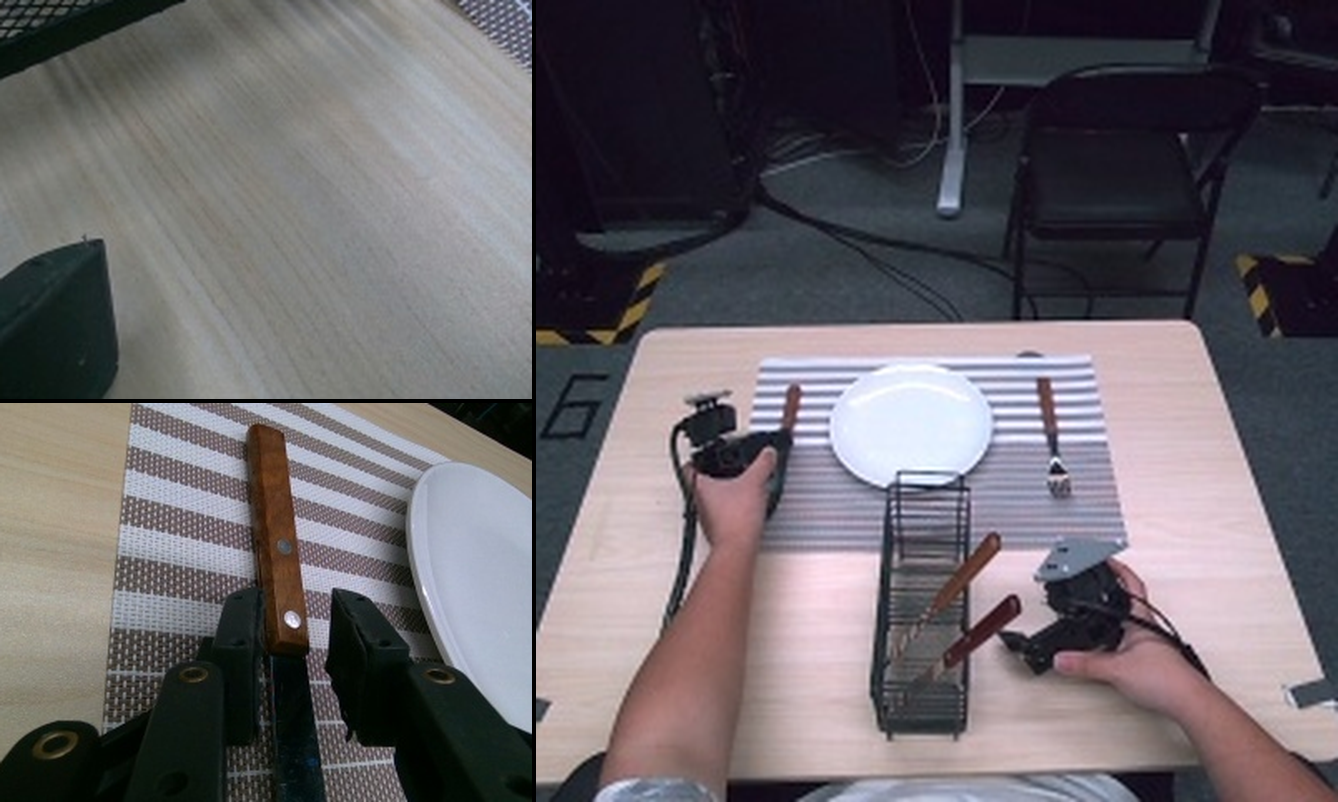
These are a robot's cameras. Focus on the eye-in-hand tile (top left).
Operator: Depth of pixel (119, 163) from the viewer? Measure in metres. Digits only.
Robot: 0.143
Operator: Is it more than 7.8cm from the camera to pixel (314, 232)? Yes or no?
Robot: Yes.
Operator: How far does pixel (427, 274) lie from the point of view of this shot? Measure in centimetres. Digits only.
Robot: 12.1
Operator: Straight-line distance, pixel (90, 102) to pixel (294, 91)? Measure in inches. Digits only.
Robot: 2.2
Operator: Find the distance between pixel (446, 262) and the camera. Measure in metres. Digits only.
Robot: 0.122
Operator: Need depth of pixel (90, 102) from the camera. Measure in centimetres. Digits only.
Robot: 15.4
